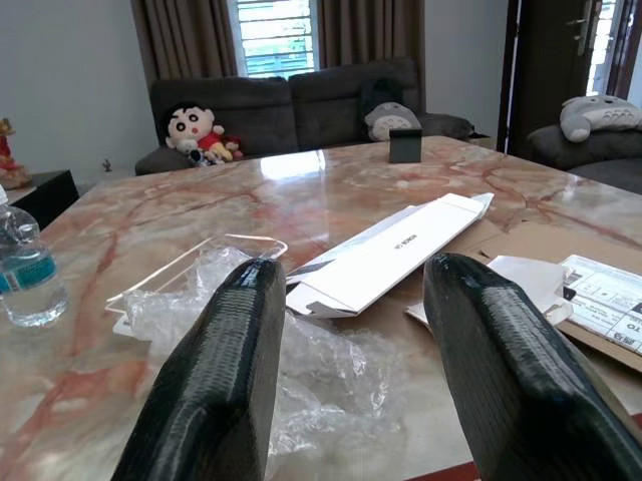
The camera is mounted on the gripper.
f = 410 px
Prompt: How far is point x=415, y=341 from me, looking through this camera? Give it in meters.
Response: roughly 0.317 meters

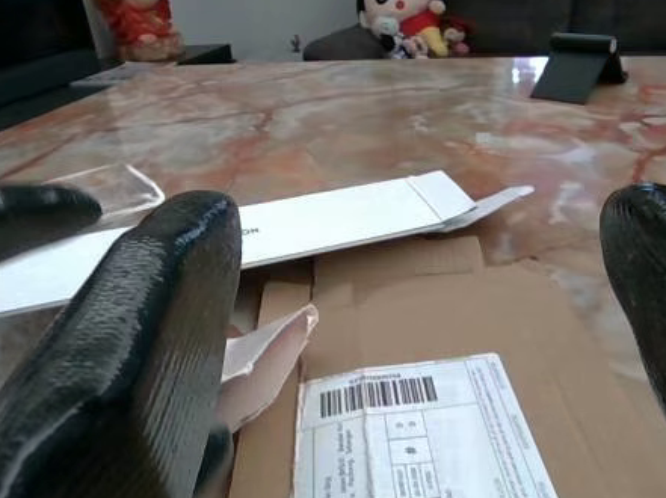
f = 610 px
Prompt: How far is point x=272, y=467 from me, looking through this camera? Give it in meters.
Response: roughly 0.239 meters

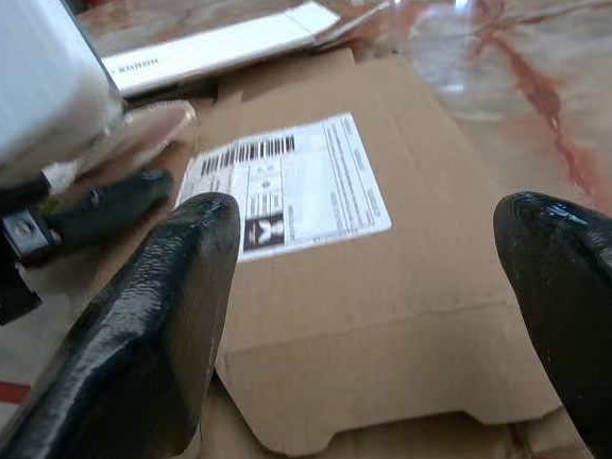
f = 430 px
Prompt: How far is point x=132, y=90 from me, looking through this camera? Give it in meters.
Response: roughly 0.270 meters

